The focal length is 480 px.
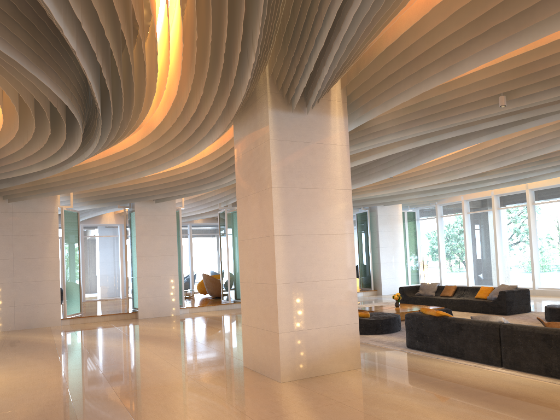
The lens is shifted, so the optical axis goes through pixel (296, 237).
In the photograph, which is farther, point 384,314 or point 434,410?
point 384,314

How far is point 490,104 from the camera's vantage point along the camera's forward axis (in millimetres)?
6816

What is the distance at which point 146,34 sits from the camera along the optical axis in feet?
23.7

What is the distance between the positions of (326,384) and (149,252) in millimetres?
10193

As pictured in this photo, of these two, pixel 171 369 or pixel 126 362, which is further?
pixel 126 362

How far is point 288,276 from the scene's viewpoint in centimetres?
629

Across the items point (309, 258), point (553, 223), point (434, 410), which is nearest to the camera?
point (434, 410)

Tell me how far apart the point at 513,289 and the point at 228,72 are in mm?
8865

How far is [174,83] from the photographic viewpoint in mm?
6864

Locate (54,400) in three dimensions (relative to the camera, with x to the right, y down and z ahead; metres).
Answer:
(-2.93, 1.96, 5.87)

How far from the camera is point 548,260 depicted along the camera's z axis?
15662mm

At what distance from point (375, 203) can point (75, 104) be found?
13.3m

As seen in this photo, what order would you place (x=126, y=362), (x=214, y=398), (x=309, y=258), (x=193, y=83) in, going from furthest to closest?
1. (x=126, y=362)
2. (x=193, y=83)
3. (x=309, y=258)
4. (x=214, y=398)

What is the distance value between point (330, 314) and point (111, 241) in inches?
685

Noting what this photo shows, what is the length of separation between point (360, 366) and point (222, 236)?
1094 cm

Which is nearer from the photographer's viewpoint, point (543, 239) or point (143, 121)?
point (143, 121)

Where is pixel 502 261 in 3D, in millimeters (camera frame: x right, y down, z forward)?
(7300, 839, 17183)

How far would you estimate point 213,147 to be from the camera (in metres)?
10.3

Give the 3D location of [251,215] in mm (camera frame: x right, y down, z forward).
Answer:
(-635, -322, 6850)

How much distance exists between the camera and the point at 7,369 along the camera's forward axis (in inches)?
309

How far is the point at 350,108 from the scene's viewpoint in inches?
281

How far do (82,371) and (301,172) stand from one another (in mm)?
4534

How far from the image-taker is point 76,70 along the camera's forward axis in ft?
19.0
